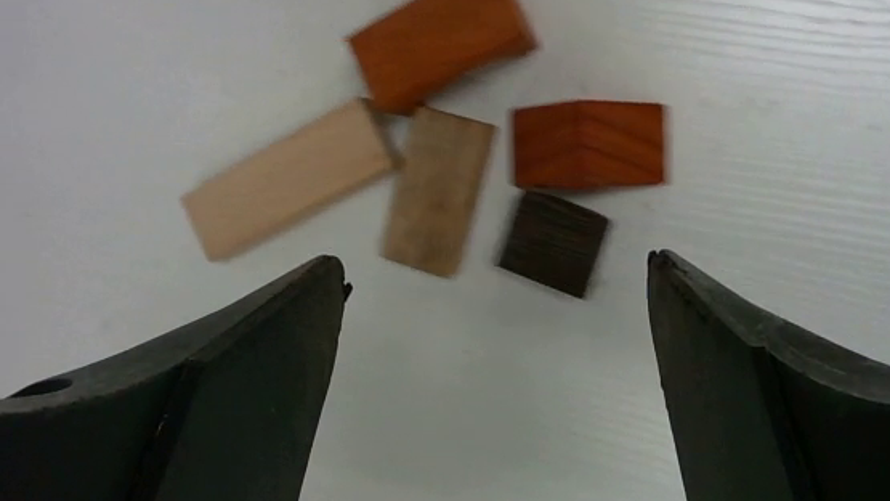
(1) Is more or less of the pale tan block at pixel (291, 182) found on the photo's right half than on its left half?
Solution: less
(2) Which side, left or right, should the arm veer to deliberately nudge the pale tan block at pixel (291, 182)?
Solution: left
(3) A person facing the same way as the camera: which side of the clustered wooden blocks is the reddish-brown block at pixel (589, 145) on for them, right or left?
Solution: right
(4) Counting objects from the left edge of the photo, would the duller tan block at pixel (436, 191) be counted before the reddish-brown block at pixel (589, 145)?
Solution: yes
(5) A caption banner slides in from one edge of the photo. From which edge, top or bottom, must it come to cover the reddish-brown block at pixel (589, 145) before the clustered wooden blocks?
Solution: bottom
(6) If a gradient fades the image to black at its top edge, which of the reddish-brown block at pixel (589, 145) or the near-black brown block at pixel (554, 246) would be dimmed more?
Solution: the reddish-brown block
